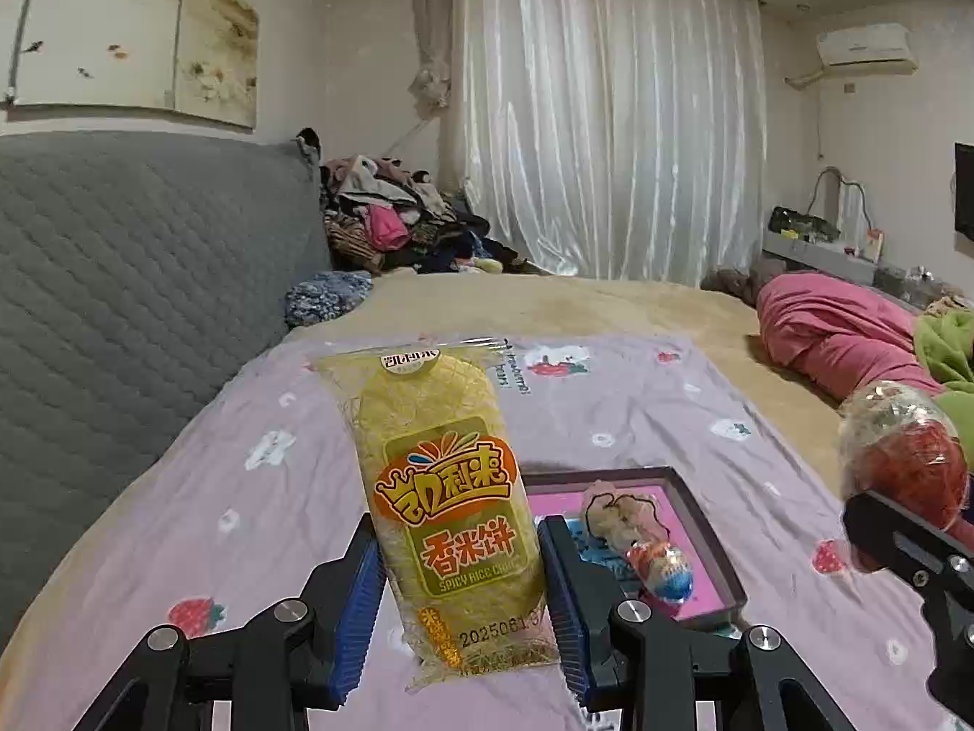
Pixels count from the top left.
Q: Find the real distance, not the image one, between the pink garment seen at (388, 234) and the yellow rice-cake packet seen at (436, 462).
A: ~171.9 cm.
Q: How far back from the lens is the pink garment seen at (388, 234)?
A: ~164.5 cm.
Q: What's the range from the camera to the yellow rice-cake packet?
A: ~10.8 cm.
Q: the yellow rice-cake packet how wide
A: ~3.8 cm.
